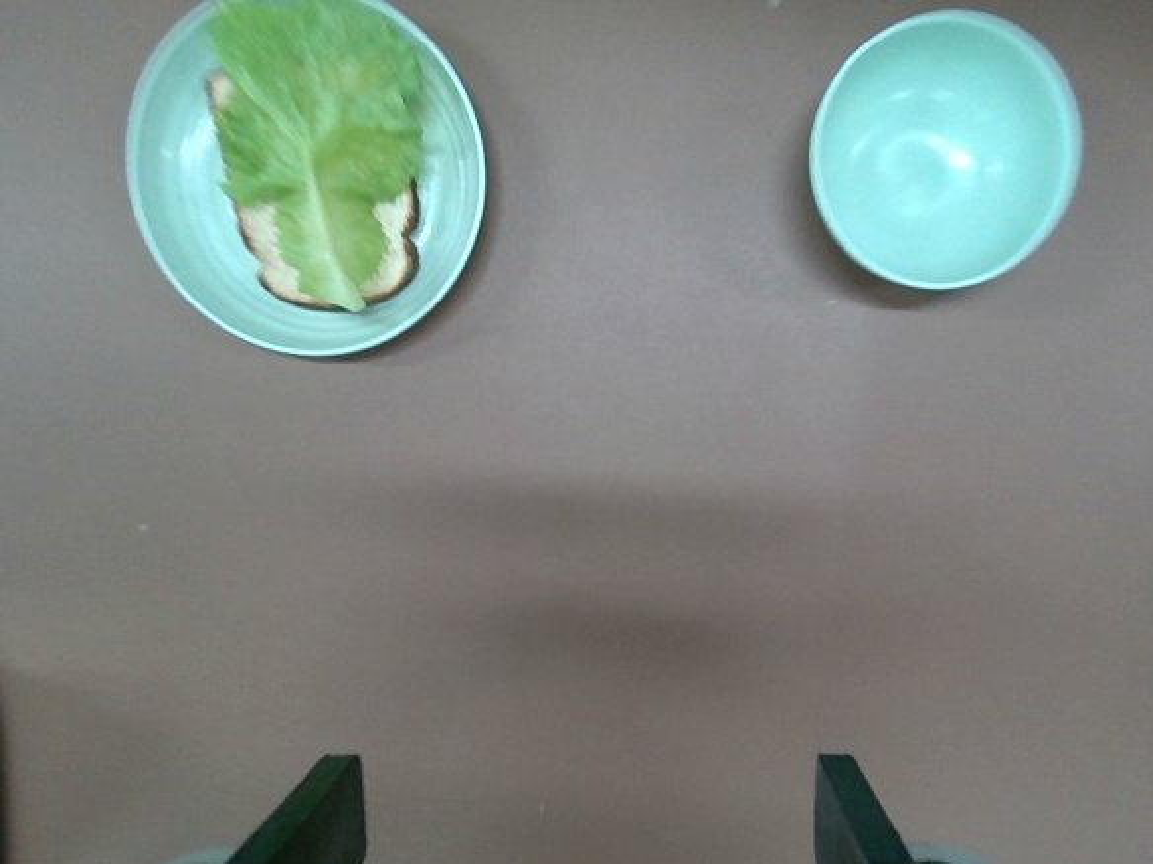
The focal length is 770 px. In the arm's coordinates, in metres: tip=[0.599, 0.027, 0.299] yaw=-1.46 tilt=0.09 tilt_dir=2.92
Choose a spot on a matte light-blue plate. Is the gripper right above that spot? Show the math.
Matte light-blue plate: pixel (186, 218)
Where the gripper would land: (637, 498)
Offset right in the image ≈ -0.257 m
Offset up in the image ≈ 0.169 m
Image right, in the arm's axes = (cos(yaw), sin(yaw)) = (cos(-1.46), sin(-1.46)) = (0.111, -0.994)
Image up, in the arm's axes = (-sin(yaw), cos(yaw)) = (0.994, 0.111)
Move = offset right × image right + offset up × image up = -0.257 × (0.111, -0.994) + 0.169 × (0.994, 0.111) = (0.139, 0.274) m
New position = tip + move = (0.599, 0.027) + (0.139, 0.274) = (0.738, 0.301) m
Length of the move = √(0.139² + 0.274²) = 0.307 m
Lined up (within 0.02 m)? 0.307 ≥ 0.02, so no
